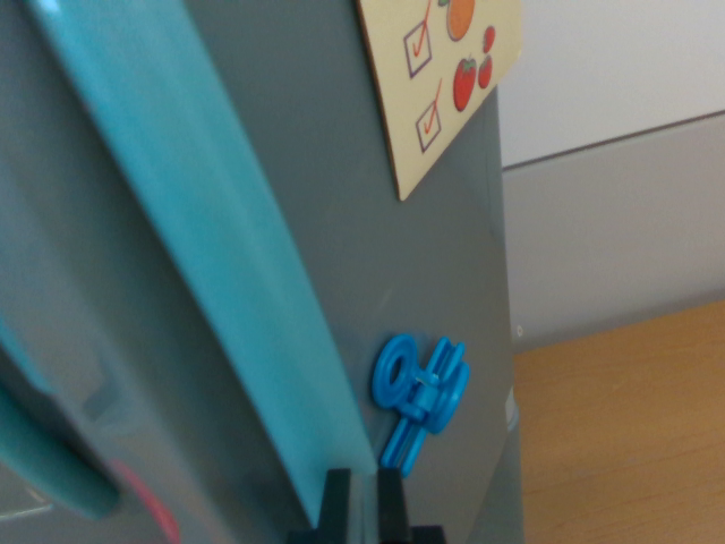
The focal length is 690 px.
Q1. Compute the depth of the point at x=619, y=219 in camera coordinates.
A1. 20.1 inches.

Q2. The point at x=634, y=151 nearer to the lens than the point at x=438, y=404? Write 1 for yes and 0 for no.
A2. 0

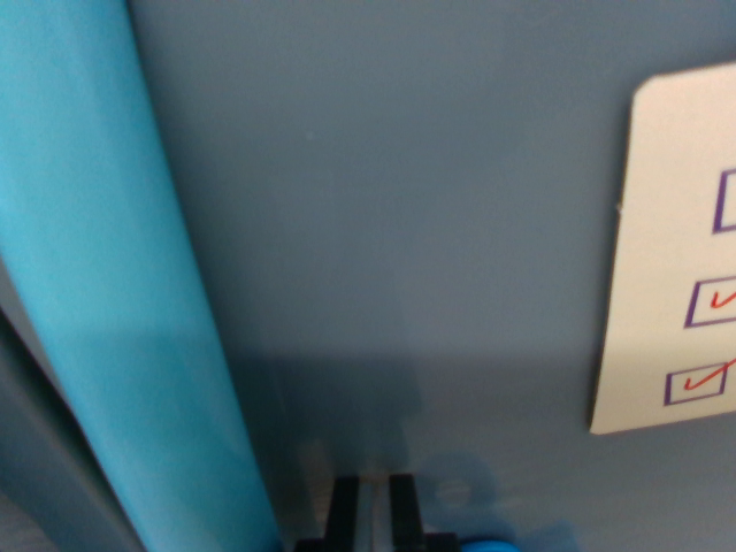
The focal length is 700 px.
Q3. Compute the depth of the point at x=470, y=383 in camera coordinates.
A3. 5.5 inches.

